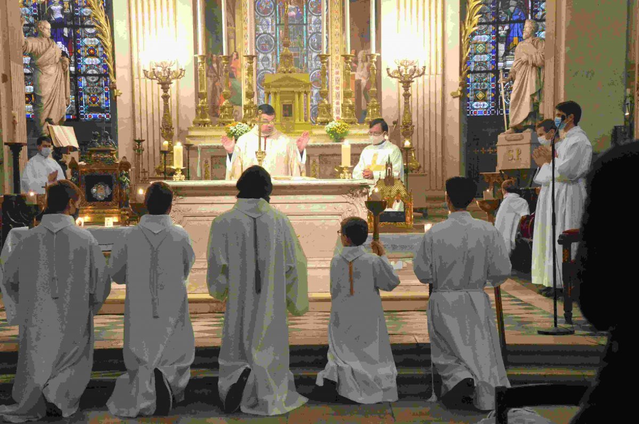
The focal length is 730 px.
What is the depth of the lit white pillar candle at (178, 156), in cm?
801.6
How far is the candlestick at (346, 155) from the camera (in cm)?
819.5
